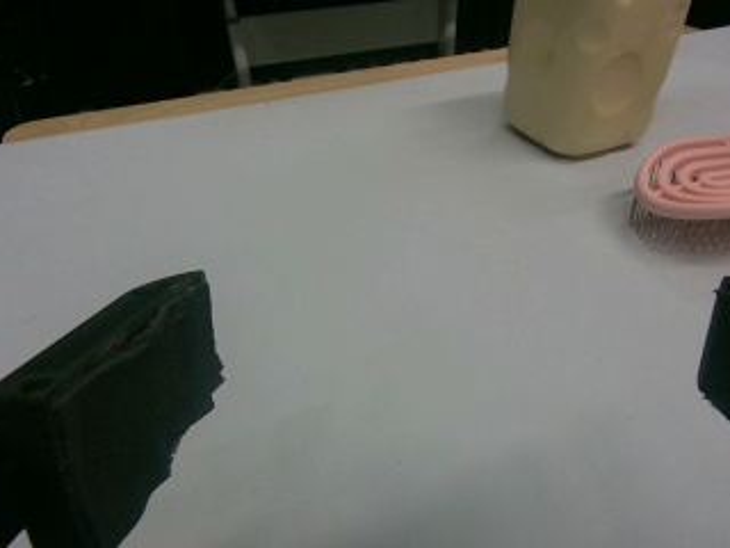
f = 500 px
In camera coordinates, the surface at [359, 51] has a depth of 68.5 inches.
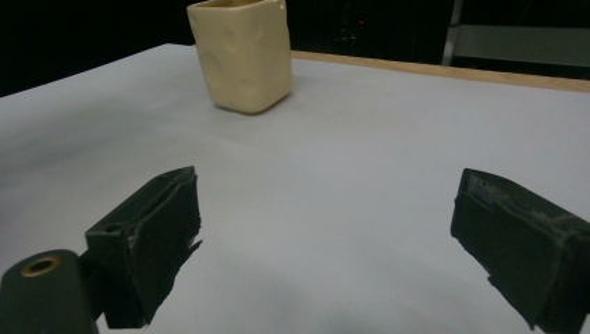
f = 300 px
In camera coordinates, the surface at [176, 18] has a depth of 33.6 inches.
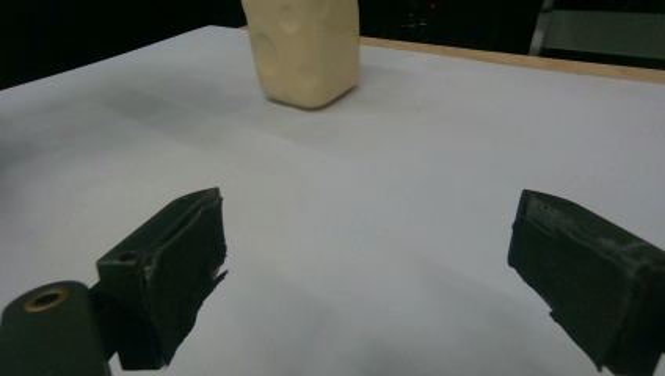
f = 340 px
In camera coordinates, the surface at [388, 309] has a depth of 6.2 inches.
